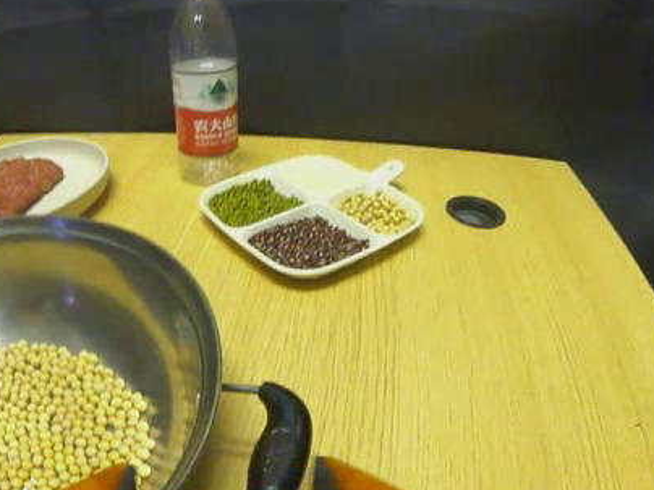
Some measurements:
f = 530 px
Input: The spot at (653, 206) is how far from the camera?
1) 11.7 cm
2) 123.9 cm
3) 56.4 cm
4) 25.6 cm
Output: 3) 56.4 cm
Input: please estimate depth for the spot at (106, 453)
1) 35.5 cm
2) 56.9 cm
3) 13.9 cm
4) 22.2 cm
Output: 4) 22.2 cm
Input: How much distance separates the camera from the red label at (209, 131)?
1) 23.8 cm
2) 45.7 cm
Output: 2) 45.7 cm
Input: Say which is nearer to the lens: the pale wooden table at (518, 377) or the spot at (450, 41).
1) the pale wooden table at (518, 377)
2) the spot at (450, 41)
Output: 1) the pale wooden table at (518, 377)
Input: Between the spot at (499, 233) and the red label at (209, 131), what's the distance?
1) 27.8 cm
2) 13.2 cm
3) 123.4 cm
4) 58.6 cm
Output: 1) 27.8 cm
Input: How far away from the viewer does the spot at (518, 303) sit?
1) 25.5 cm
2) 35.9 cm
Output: 2) 35.9 cm
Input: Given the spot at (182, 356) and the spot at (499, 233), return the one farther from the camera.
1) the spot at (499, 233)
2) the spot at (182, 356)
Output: 1) the spot at (499, 233)
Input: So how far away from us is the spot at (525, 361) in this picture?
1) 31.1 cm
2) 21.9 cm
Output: 1) 31.1 cm
